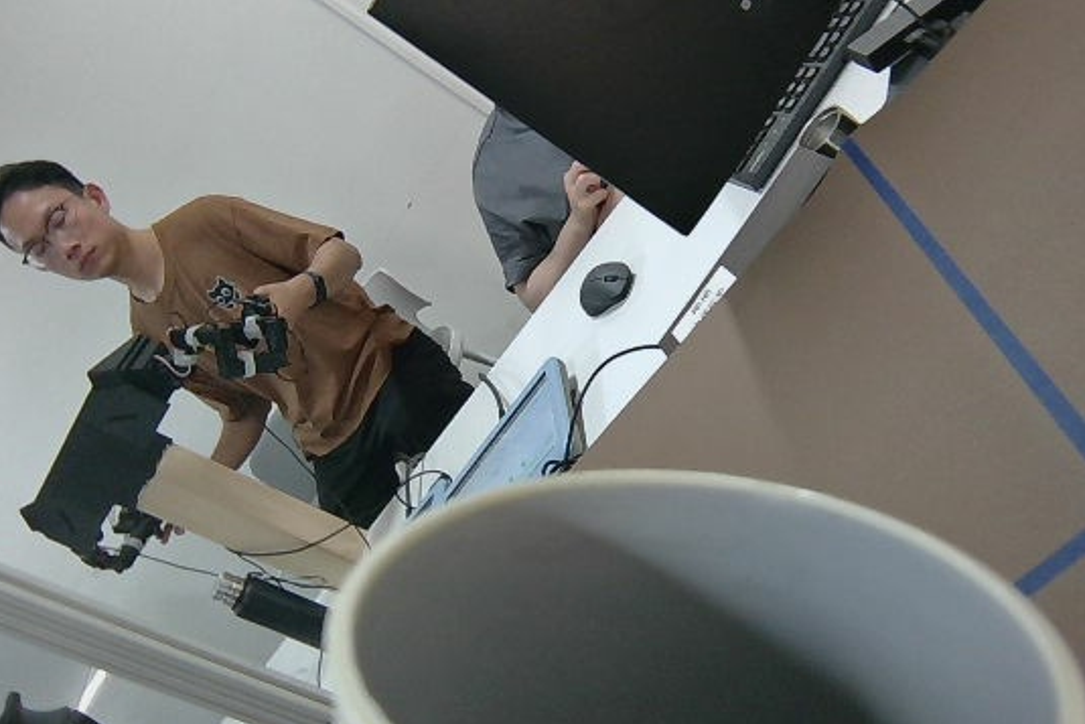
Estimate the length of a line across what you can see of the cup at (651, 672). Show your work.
Real size ≈ 8.4 cm
Endpoints: (331, 672), (1077, 672)
Apparent size = 1077 - 331 = 746 px
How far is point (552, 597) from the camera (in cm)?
14.7
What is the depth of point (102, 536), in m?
1.839
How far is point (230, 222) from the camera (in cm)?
198.4
